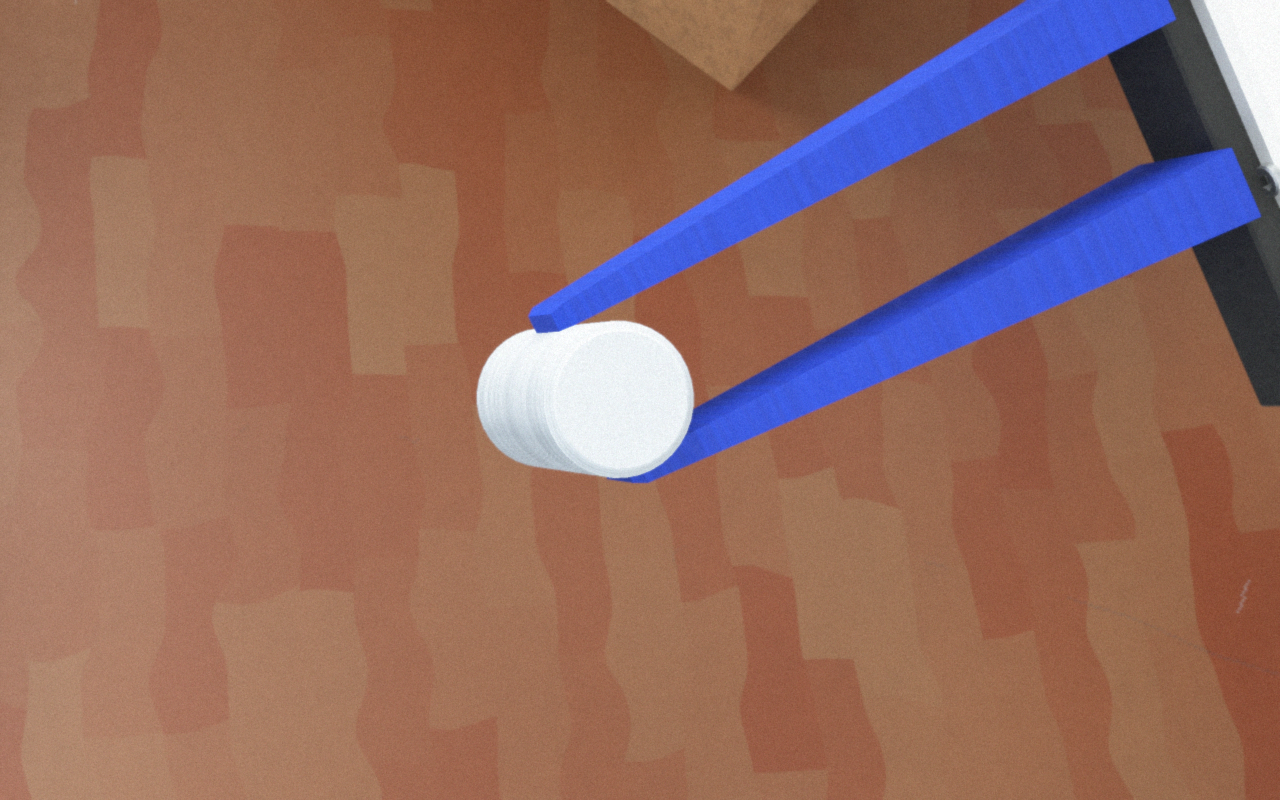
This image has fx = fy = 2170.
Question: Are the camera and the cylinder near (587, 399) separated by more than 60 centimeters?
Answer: no

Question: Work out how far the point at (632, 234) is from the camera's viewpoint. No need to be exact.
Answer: 50 centimeters

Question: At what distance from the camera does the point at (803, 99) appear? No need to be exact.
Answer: 53 centimeters

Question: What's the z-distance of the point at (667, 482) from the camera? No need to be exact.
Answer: 47 centimeters

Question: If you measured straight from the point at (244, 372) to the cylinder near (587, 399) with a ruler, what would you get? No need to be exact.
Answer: 22 centimeters

